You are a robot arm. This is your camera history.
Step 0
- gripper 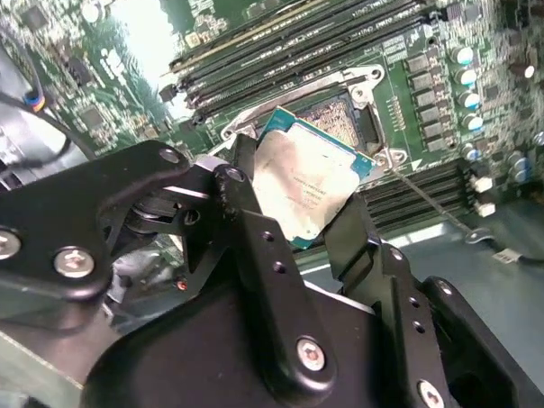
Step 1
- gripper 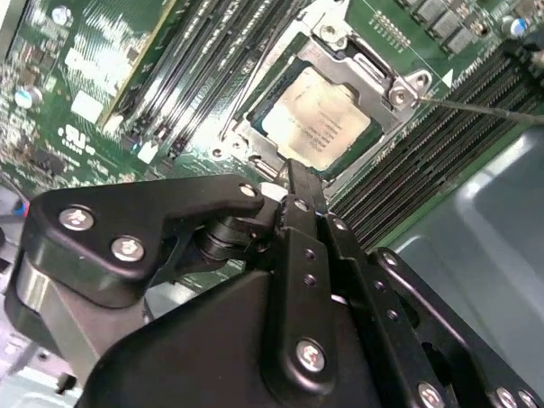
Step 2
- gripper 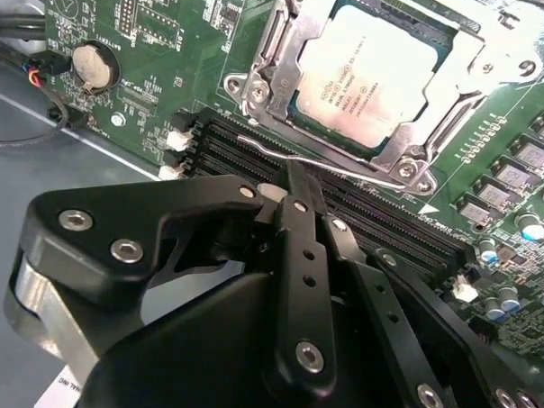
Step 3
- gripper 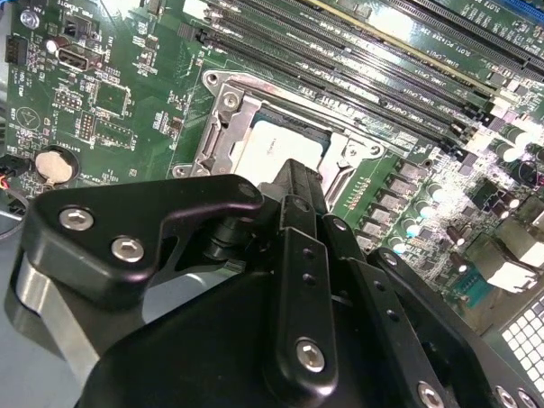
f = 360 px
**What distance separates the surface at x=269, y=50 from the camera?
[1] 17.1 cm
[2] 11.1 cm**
1

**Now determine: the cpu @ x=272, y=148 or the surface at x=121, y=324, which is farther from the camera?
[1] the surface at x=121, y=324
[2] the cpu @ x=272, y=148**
2

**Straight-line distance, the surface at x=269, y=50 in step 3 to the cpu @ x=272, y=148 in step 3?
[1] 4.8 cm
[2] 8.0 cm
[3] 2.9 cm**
1

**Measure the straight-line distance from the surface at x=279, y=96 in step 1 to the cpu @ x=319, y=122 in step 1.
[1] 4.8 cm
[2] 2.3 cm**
2

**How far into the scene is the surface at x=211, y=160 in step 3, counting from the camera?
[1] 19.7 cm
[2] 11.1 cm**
1

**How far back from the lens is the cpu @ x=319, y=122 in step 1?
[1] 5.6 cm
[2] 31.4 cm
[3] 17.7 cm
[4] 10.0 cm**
3

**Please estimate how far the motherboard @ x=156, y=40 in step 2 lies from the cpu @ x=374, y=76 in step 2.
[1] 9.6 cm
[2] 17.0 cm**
1

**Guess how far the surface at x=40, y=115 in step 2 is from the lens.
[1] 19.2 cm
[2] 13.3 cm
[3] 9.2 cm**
1

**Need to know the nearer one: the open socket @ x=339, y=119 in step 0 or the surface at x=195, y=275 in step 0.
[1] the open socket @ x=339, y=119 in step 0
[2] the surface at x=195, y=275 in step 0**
2

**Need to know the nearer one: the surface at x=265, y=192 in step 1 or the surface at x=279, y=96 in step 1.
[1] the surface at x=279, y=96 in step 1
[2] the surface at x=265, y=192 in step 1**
2

